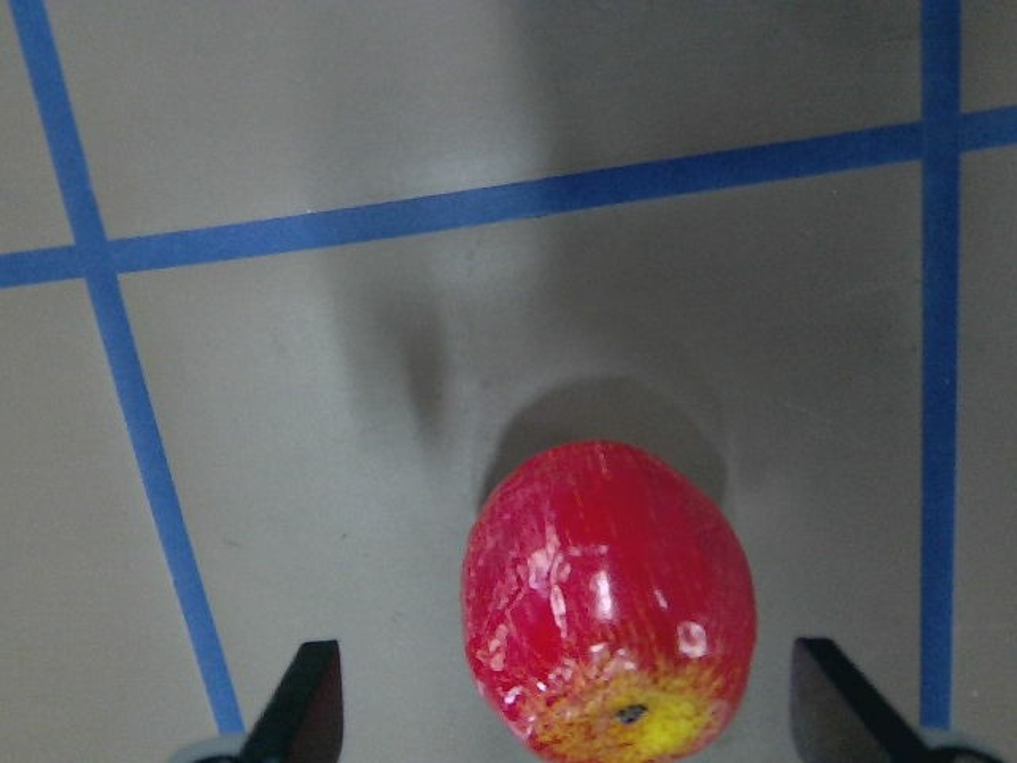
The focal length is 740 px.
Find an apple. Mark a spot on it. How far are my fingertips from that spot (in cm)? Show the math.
Where the fingertips would meet: at (569, 648), depth ≈ 16.0 cm
Apple: at (609, 600), depth ≈ 16.9 cm
Forward = object depth − fingertip depth = 16.9 − 16.0 = 0.9 cm
Right of the fingertips ≈ 1.0 cm
Down from the fingertips ≈ -0.8 cm
Distance = √(forward² + right² + down²) = √(0.9² + 1.0² + (-0.8)²) = 1.6 cm
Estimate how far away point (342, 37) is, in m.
0.194
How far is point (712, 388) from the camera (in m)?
0.216
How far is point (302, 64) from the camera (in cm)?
19.7
